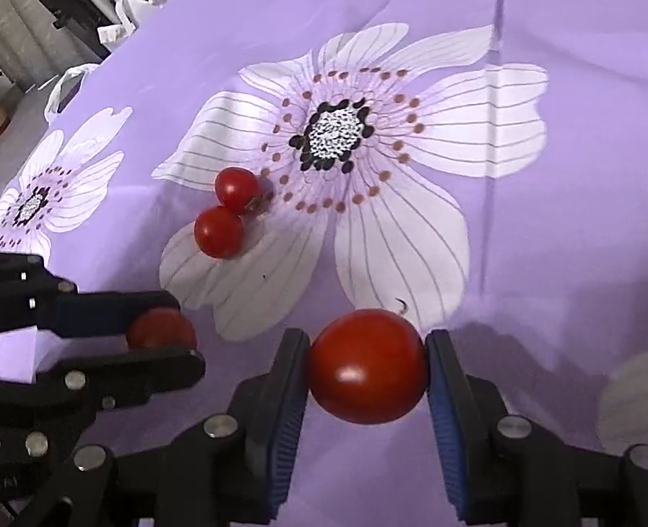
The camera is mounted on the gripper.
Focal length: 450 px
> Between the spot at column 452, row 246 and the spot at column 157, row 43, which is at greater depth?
The spot at column 157, row 43.
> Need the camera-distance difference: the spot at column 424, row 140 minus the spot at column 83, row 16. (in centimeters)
-88.0 centimetres.
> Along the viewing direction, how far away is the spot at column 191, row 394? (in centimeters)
20.5 centimetres.
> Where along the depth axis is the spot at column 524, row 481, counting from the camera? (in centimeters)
6.2 centimetres.
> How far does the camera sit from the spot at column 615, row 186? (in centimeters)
16.2 centimetres.
